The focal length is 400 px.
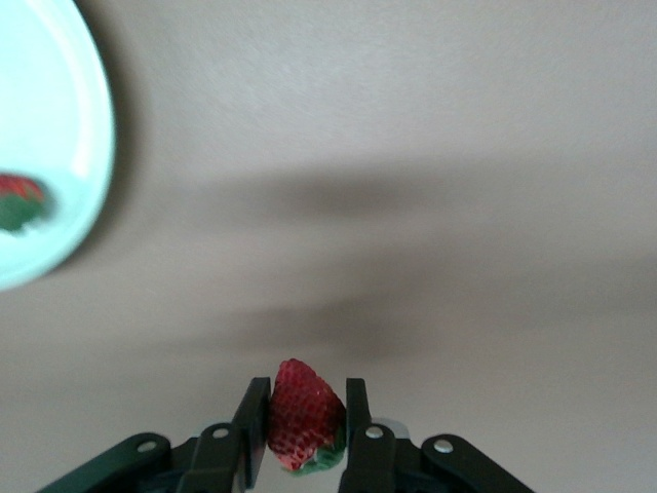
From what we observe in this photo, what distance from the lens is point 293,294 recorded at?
24.7 cm

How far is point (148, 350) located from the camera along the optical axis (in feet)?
0.844

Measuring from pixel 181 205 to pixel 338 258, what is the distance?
97mm

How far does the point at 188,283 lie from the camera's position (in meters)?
0.244

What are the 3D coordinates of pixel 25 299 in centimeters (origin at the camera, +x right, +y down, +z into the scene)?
(-19.1, 3.0, 24.6)

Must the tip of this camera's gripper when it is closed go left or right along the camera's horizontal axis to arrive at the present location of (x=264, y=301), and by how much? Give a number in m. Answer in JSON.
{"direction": "left", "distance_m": 0.032}

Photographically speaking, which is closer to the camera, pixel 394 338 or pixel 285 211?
pixel 285 211

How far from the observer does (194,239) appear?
0.236 m

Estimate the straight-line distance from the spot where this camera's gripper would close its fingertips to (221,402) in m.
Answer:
0.130

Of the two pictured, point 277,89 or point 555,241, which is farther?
point 555,241

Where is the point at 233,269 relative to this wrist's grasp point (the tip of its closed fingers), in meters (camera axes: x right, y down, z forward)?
(-0.049, -0.051, 0.078)

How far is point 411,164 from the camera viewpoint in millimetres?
225

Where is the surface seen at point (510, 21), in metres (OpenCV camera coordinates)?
(0.093, -0.119, 0.205)

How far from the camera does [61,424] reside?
27.2cm

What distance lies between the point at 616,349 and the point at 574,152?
0.137 meters

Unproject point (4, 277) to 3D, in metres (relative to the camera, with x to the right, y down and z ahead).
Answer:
(-0.191, 0.016, 0.230)

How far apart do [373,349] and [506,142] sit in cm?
14.9

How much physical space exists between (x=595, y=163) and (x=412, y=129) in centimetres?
10.9

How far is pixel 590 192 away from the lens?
0.231 m

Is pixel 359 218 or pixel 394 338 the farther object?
pixel 394 338

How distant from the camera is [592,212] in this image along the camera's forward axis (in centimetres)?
23.5

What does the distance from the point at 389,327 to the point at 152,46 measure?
209mm

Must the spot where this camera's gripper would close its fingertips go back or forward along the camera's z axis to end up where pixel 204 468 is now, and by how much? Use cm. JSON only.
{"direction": "back", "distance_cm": 7.0}

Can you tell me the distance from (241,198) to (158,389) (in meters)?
0.144

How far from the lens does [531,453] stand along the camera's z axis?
0.285m
